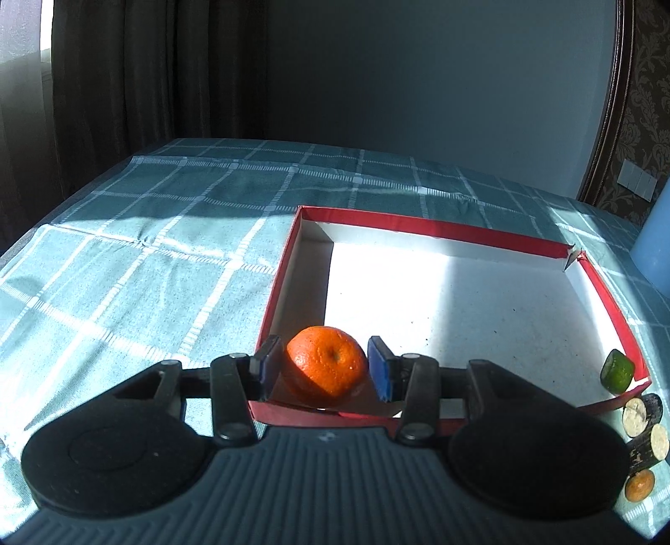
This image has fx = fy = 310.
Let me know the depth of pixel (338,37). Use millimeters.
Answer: 904mm
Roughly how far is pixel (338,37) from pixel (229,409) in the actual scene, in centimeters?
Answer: 119.6cm
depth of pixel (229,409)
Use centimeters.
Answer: 7.0cm
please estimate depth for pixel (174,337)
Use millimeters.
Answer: 195mm
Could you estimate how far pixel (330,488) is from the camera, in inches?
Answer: 1.8in
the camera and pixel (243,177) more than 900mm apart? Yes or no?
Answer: no
